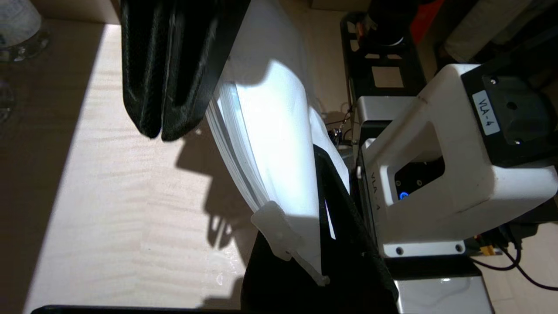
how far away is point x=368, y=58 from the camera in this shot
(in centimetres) About 56.6 centimeters
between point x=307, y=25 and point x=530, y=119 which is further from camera Point x=307, y=25
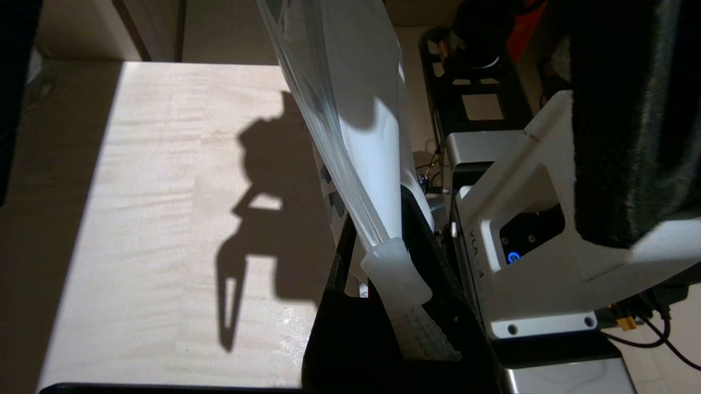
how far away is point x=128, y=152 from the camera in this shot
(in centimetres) About 29.1 centimeters
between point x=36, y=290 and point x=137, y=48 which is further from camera Point x=137, y=48
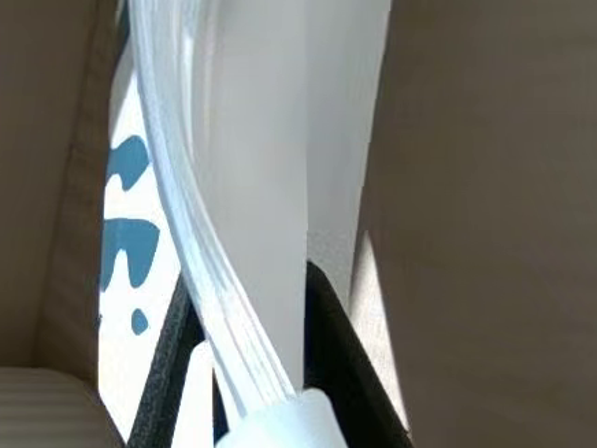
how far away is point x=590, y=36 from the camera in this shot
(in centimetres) About 18.2 centimeters
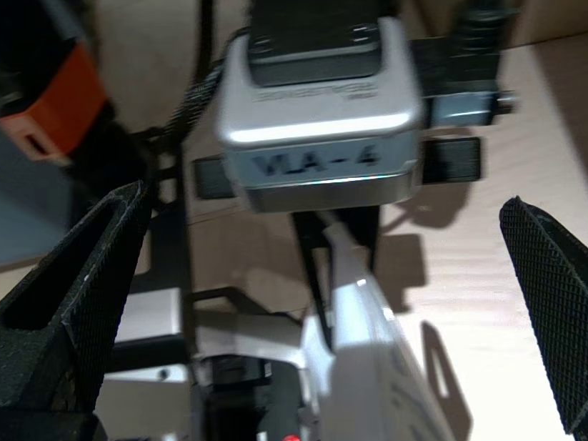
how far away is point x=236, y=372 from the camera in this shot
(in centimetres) About 87.0 centimeters
